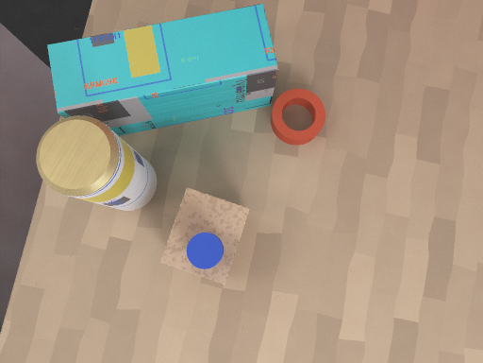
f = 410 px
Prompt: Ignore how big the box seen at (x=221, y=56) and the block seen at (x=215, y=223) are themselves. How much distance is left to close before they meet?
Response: 7 centimeters

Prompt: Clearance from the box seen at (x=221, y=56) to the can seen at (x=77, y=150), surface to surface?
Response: 2 centimeters

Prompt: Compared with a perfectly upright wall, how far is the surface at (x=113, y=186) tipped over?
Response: 0°

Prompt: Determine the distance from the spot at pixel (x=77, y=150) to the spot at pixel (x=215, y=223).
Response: 12 centimeters

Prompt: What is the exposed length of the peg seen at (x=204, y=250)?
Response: 2 centimeters

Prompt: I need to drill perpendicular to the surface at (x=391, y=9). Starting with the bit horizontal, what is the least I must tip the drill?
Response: 90°

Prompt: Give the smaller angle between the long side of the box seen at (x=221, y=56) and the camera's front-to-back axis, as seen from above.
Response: 75°

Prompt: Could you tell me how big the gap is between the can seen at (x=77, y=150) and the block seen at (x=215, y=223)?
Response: 4 centimeters

